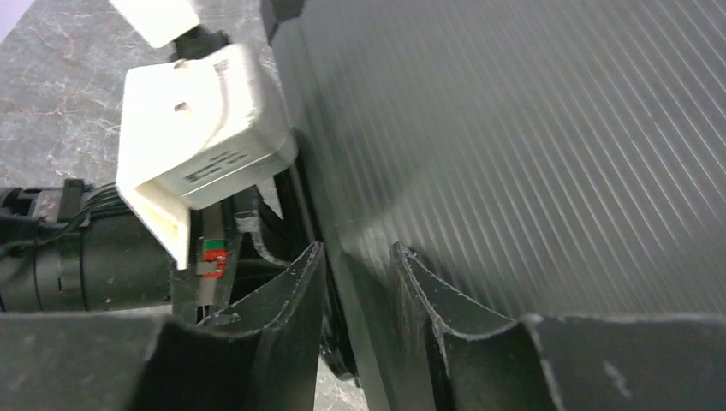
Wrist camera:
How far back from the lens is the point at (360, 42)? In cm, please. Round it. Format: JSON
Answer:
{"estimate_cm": 18}
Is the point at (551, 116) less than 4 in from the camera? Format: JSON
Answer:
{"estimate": false}
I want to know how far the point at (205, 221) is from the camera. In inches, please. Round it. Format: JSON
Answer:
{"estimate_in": 6}
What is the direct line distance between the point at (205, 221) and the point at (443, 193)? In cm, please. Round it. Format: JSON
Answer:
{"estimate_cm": 10}
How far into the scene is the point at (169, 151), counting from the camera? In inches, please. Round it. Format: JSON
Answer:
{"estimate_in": 4}
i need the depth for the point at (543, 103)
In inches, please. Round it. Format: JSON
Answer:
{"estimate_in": 6}
